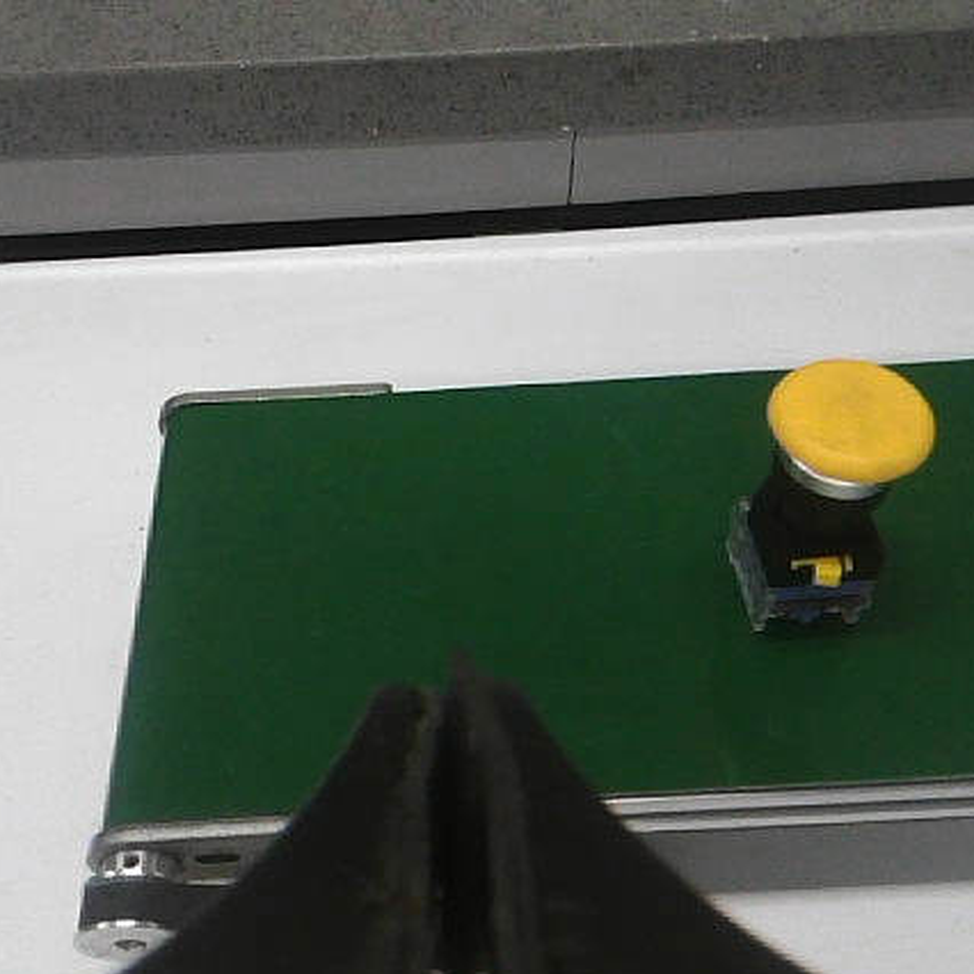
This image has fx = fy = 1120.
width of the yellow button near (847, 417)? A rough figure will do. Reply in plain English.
That'd be about 4 cm.
